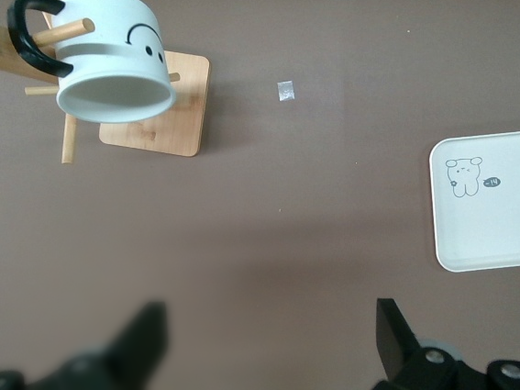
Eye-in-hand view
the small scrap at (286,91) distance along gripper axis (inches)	16.4
